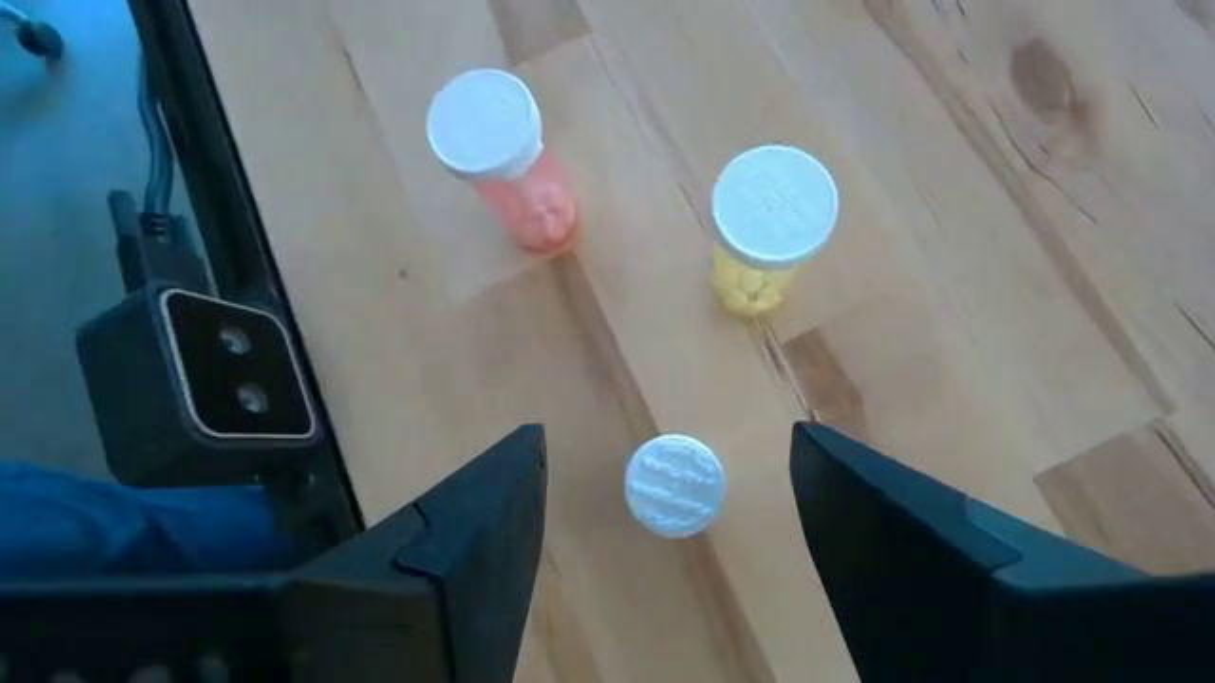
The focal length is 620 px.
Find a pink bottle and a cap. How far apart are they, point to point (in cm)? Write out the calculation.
Pink bottle: pixel (483, 116), depth ≈ 14.1 cm
Cap: pixel (773, 188), depth ≈ 12.9 cm
Gap in the image plane ≈ 6.7 cm
Depth gap = 14.1 - 12.9 = 1.2 cm
Straight-line distance = √(gap in the image plane² + depth gap²) = √(6.7² + 1.2²) = 6.8 cm
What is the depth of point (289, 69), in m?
0.223
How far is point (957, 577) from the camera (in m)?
0.063
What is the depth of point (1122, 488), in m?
0.165
